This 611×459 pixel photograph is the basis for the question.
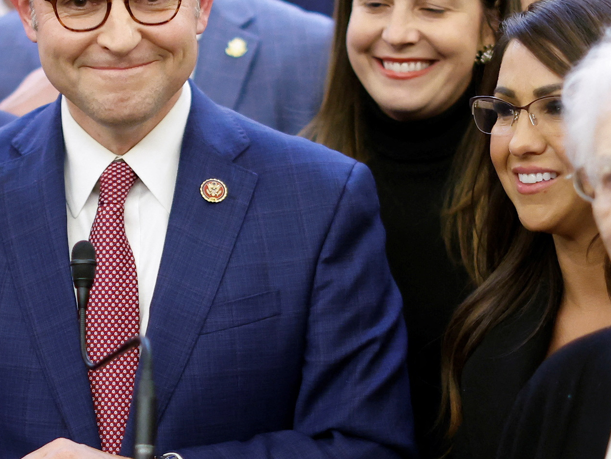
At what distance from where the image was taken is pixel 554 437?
14.4 ft

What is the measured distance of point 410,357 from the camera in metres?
5.75

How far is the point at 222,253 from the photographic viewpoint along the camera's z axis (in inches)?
196

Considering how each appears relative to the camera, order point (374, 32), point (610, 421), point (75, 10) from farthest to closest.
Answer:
point (374, 32) → point (75, 10) → point (610, 421)

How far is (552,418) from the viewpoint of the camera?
14.5 ft

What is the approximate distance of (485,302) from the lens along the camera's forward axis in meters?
5.39

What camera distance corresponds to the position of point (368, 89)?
608cm

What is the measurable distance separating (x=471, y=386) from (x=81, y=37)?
3.08 ft

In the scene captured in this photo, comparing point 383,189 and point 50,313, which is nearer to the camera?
point 50,313

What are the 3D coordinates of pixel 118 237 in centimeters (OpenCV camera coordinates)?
(-32, 1, 506)

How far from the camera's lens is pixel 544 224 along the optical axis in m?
5.22

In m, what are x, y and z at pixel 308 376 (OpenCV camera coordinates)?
(0.00, 0.24, 4.95)

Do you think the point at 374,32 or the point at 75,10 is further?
the point at 374,32

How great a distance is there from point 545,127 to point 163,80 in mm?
688

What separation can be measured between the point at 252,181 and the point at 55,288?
1.36 feet

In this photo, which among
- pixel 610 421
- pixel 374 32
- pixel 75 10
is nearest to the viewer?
pixel 610 421

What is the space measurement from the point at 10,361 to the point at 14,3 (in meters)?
0.74

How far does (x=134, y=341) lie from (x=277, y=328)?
0.57 meters

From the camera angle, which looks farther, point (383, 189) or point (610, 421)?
point (383, 189)

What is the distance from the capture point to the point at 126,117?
16.6 feet

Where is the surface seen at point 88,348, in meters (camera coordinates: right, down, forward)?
(-0.36, 0.20, 4.94)

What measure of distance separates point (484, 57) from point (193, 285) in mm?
1315

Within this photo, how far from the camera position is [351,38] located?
20.0 ft
